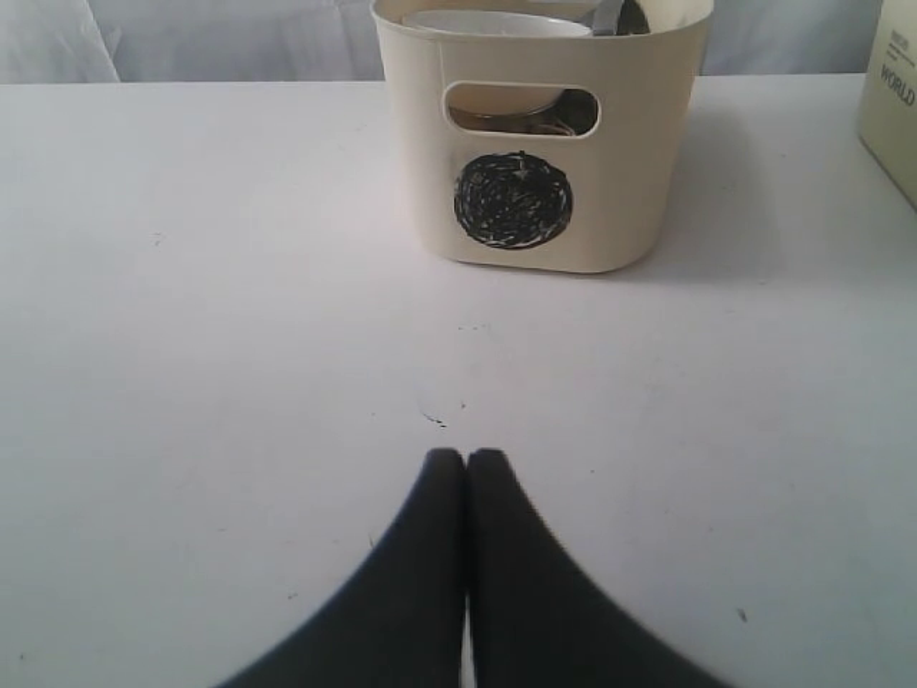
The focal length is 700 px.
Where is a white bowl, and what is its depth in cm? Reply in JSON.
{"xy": [479, 99], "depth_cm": 37.2}
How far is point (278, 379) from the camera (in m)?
0.363
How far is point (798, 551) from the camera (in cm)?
27.3
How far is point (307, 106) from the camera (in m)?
0.647
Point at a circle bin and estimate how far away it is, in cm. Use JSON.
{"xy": [568, 204], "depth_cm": 38.5}
